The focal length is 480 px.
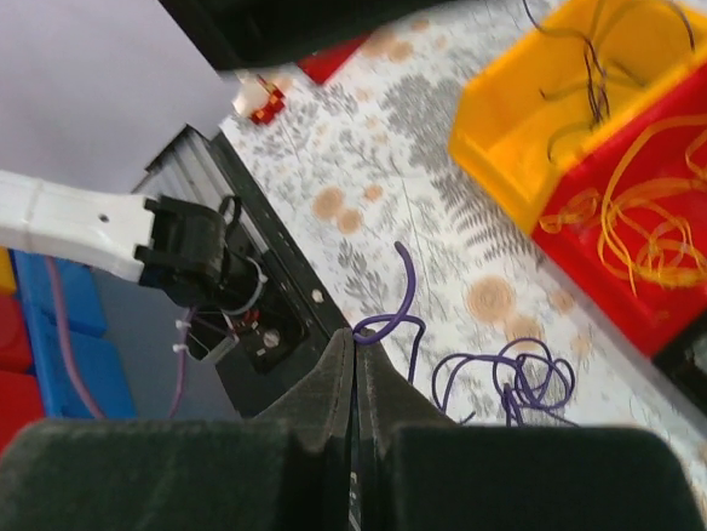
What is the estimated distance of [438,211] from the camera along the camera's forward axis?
45.6 cm

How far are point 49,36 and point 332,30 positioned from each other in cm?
59.9

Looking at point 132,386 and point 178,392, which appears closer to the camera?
point 178,392

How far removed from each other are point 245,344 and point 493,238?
0.911ft

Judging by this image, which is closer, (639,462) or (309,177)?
(639,462)

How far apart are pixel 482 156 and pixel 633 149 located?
0.379 feet

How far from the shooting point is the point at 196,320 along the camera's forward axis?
1.847ft

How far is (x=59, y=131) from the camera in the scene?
0.63m

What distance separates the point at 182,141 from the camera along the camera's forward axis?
72.2 cm

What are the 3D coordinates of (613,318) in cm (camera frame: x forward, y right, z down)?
(31.8, 17.7, 3.6)

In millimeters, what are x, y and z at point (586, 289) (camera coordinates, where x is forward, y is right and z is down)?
(333, 165, 17)

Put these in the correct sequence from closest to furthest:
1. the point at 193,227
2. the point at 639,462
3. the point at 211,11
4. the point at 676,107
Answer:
the point at 639,462
the point at 211,11
the point at 676,107
the point at 193,227

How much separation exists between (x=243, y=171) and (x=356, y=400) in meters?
0.57

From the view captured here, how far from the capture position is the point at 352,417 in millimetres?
81

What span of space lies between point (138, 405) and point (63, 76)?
415mm

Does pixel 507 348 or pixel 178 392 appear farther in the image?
pixel 178 392

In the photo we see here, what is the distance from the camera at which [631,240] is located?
358 millimetres

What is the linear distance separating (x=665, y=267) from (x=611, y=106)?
0.501 feet

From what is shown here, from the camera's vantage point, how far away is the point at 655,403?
0.32 m

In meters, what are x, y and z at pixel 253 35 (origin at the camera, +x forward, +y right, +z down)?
(0.127, -0.026, -0.060)

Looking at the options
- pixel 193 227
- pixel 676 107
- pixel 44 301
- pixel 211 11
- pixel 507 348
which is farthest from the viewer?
pixel 44 301

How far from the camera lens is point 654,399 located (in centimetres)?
31.7

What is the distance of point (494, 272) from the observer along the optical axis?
16.01 inches
